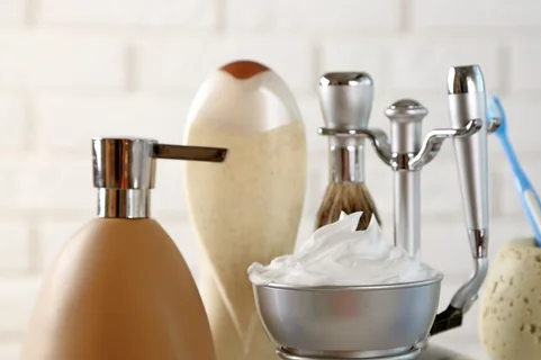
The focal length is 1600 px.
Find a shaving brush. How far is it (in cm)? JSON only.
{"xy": [346, 147], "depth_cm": 87.2}
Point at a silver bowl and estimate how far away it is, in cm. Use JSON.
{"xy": [348, 322], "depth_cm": 79.5}
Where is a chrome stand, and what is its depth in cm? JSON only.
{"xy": [406, 170], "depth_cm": 87.1}
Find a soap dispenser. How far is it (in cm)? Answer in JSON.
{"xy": [122, 299], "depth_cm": 81.4}
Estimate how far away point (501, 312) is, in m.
0.881
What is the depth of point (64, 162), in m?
1.165
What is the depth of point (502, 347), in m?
0.882
